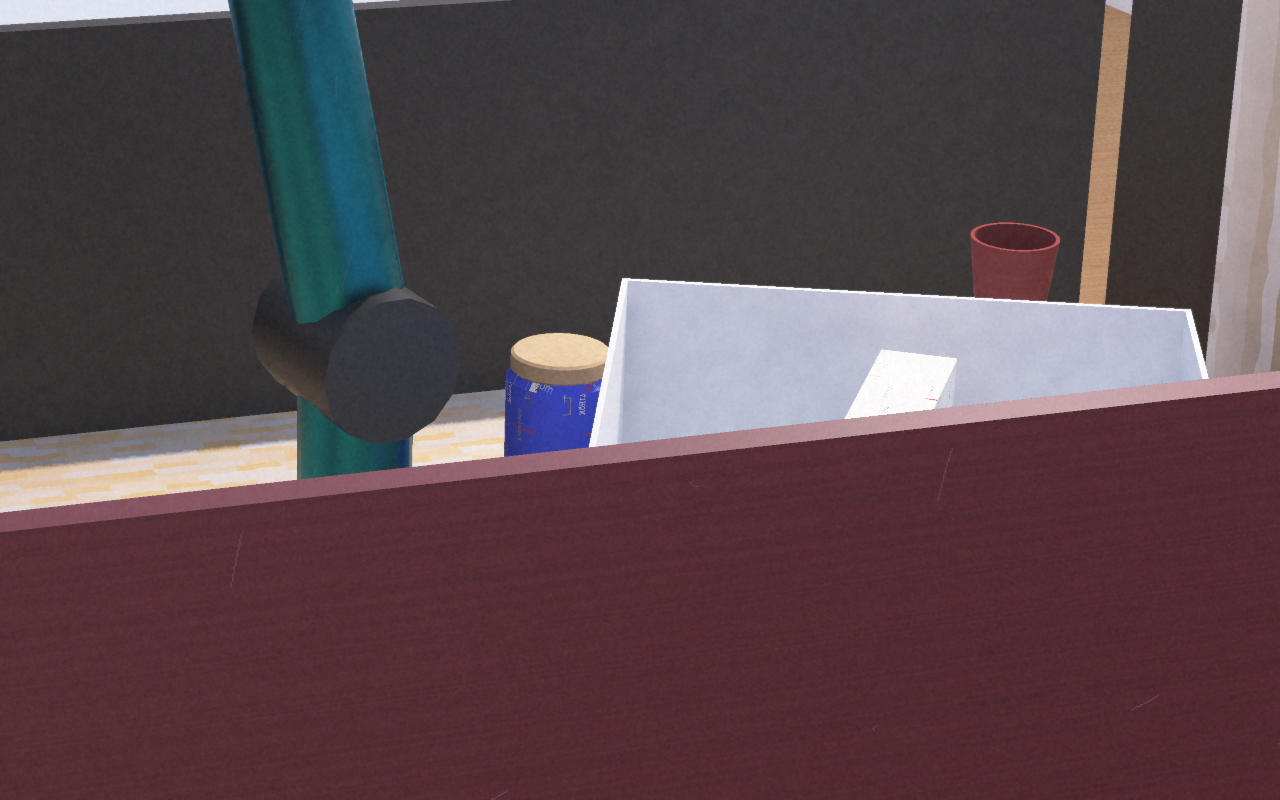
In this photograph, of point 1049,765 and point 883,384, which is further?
point 883,384

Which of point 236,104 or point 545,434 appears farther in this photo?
point 236,104

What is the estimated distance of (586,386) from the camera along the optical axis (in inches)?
97.54

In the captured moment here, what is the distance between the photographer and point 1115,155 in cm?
621.4

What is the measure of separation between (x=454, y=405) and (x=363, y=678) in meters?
1.306

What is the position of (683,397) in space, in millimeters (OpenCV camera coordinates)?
(31, -2, 2469)

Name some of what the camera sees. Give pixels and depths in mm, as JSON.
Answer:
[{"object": "cup", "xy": [1013, 261], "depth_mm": 2649}]

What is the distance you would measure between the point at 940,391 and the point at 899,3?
598mm

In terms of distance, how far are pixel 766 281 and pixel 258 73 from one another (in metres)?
0.690

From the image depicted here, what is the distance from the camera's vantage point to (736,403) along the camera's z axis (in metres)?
2.468

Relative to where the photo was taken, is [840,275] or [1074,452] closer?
[1074,452]

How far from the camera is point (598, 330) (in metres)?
2.851

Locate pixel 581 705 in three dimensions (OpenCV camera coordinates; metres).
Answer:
(-0.026, 0.137, 1.546)

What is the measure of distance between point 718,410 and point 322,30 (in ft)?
1.331

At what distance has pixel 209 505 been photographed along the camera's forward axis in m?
1.448

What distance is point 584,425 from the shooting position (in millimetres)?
2483

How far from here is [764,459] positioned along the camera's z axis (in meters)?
1.535

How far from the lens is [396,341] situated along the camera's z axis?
239.3 centimetres
